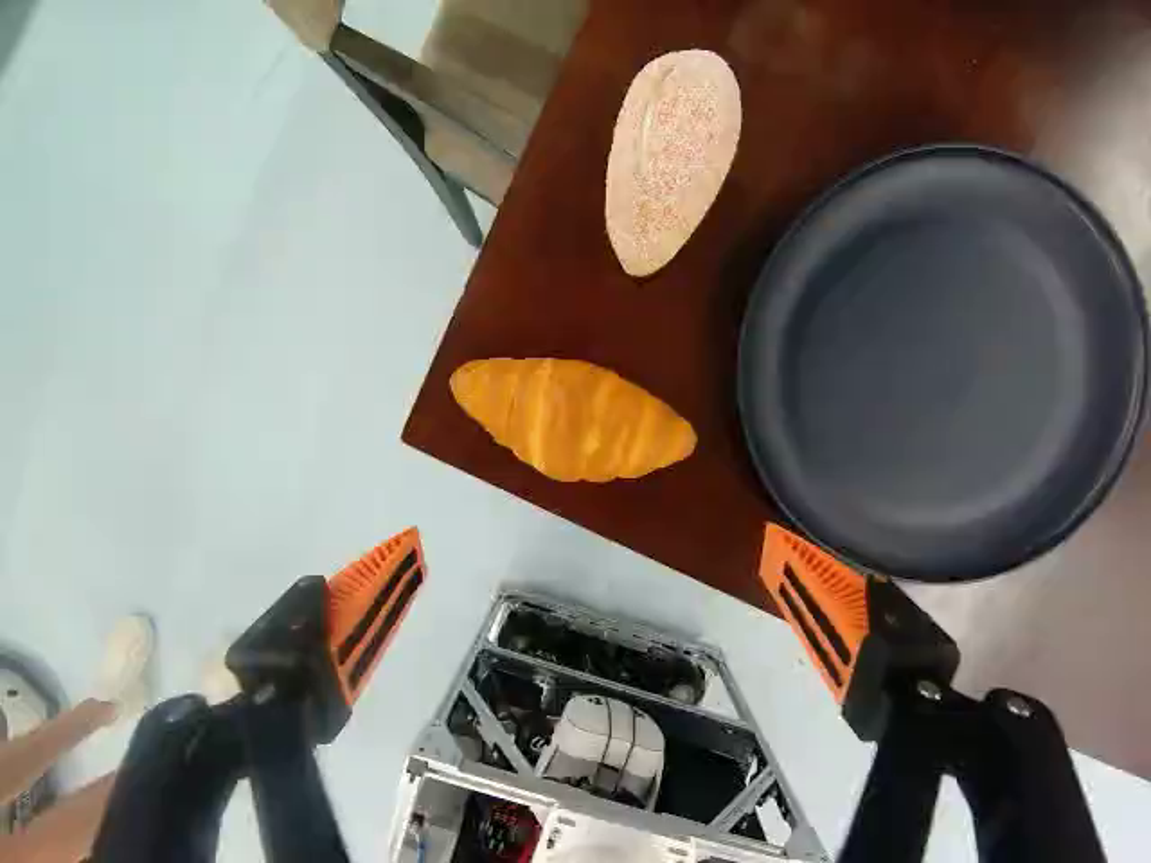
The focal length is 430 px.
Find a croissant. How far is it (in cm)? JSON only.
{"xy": [572, 419], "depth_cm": 22.4}
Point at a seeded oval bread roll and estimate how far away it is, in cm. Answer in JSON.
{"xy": [675, 160], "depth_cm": 20.0}
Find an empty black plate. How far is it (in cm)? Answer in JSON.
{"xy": [945, 360], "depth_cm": 25.9}
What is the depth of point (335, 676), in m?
0.119
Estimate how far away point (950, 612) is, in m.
0.277
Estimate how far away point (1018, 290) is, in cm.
25.4
